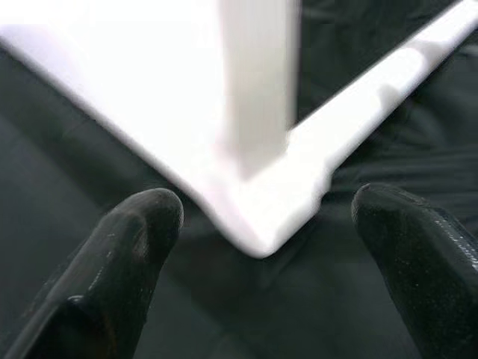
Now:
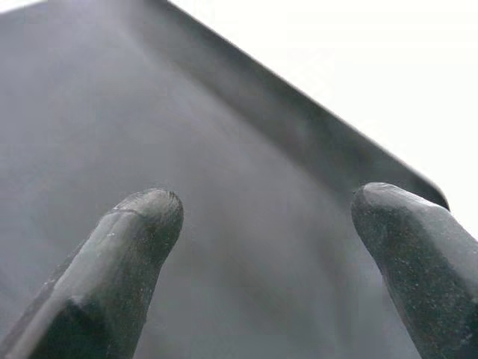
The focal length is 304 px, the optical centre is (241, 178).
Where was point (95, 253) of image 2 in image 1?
on the gripper
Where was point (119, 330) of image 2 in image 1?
on the gripper
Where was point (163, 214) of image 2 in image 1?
on the gripper
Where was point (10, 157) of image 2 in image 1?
out of view
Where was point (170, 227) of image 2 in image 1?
on the gripper
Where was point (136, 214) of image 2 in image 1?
on the gripper
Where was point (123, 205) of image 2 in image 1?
on the gripper
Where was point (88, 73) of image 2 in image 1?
out of view
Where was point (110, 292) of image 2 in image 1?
on the gripper
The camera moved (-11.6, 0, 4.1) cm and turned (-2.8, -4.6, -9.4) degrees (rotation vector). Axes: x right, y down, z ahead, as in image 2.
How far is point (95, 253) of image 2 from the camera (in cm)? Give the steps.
Match in image 1: it moves with the camera, so can't triangulate
Depth: about 6.3 cm
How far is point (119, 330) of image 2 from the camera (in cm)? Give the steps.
Match in image 1: it moves with the camera, so can't triangulate
Depth: about 6.3 cm
